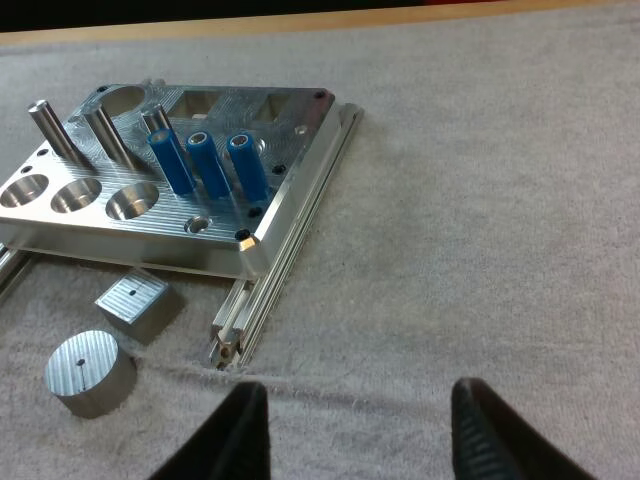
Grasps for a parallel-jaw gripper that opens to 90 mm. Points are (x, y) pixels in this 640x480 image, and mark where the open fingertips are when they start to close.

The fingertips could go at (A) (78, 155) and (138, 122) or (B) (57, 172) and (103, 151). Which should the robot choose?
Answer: A

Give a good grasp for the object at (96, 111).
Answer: [[87, 149], [131, 130]]

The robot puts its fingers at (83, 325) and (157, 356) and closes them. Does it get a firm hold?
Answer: No

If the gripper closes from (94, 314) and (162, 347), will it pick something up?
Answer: Yes

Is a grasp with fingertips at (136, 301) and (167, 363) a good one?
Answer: No

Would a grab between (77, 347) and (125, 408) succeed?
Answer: Yes

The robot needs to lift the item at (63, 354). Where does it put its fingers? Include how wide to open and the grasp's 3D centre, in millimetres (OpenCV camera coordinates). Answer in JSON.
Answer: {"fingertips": [[37, 383], [157, 376]], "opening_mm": 86, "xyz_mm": [-154, 87, 408]}

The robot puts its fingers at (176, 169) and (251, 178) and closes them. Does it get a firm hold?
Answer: No

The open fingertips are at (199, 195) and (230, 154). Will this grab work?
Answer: Yes

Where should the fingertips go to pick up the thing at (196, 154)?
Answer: [[194, 203], [229, 146]]

